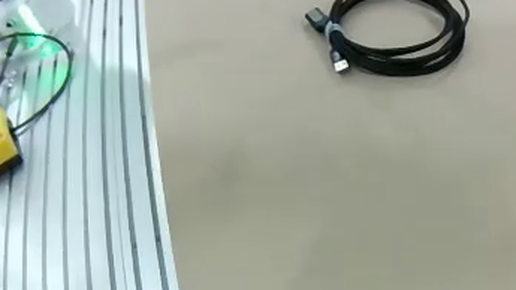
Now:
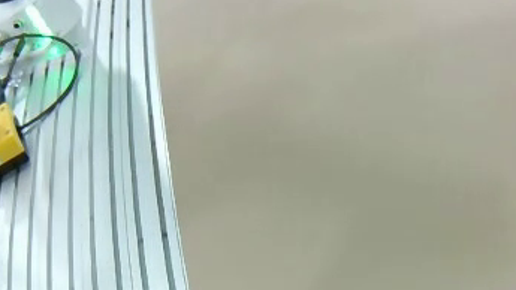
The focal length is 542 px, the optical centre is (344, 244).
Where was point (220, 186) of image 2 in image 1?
[212, 196]
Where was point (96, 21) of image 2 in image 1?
[89, 18]
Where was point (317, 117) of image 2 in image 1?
[310, 125]
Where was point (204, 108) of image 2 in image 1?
[196, 115]
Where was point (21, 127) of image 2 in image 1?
[15, 129]
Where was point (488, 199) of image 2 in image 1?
[480, 211]
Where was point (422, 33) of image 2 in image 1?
[416, 37]
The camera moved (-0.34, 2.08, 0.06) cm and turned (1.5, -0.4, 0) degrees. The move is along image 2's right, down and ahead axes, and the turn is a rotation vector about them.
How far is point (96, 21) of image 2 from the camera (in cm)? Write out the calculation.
Match in image 1: (89, 18)
Lens distortion: too large to triangulate
Depth ≈ 85.5 cm
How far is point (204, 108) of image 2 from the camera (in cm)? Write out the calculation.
Match in image 1: (196, 115)
Lens distortion: too large to triangulate
Depth ≈ 49.6 cm
